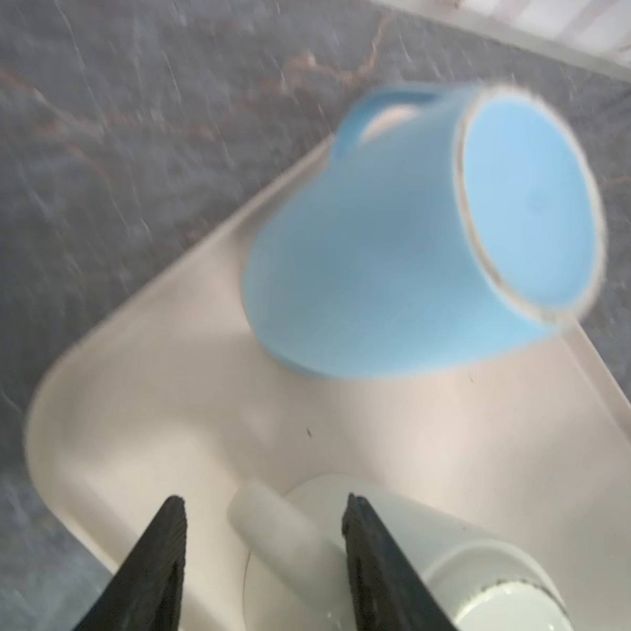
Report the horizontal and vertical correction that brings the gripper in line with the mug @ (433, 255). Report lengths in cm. right 3.6 centimetres; up 6.4 centimetres
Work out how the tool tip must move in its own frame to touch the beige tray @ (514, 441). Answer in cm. right 15.3 centimetres; down 7.6 centimetres; forward 9.7 centimetres
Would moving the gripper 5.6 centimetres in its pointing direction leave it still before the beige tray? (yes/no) yes
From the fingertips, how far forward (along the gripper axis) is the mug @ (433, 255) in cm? around 1.1 centimetres
